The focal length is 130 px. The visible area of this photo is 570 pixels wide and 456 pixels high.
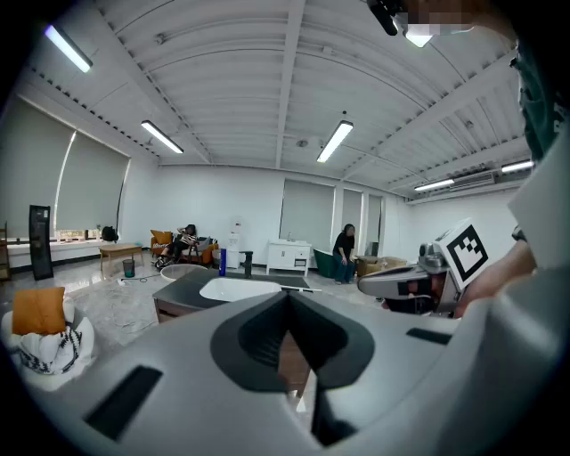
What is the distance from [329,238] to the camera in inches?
147.70

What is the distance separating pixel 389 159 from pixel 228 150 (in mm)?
3759

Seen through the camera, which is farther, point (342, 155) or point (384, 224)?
point (384, 224)

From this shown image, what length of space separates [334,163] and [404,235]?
3.687 metres

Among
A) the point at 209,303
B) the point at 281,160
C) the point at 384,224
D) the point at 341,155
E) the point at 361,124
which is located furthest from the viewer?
the point at 384,224

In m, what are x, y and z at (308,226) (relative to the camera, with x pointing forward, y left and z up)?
(3.672, -0.635, 0.029)

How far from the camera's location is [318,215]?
12.177ft

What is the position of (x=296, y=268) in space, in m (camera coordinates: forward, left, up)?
(3.071, -0.247, -0.963)

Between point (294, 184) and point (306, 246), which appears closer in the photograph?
point (306, 246)

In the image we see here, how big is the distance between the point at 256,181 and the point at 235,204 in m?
0.832

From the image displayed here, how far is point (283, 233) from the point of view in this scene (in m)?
3.589

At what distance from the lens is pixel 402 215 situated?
3902 millimetres

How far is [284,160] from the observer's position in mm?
3264

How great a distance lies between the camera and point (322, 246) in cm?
371.9

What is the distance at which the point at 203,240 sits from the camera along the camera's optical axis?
3204mm

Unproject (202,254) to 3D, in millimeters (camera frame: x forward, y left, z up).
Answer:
(2635, 1814, -583)

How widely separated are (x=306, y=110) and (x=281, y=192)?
215.0 centimetres

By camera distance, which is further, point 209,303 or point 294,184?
point 294,184

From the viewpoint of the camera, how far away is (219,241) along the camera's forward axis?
3.343m

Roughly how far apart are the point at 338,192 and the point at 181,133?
162.03 inches

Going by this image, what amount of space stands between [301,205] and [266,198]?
3.176 ft

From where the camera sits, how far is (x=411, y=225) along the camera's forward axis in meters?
3.910

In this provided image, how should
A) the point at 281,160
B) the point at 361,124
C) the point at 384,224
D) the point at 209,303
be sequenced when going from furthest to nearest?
the point at 384,224
the point at 281,160
the point at 361,124
the point at 209,303
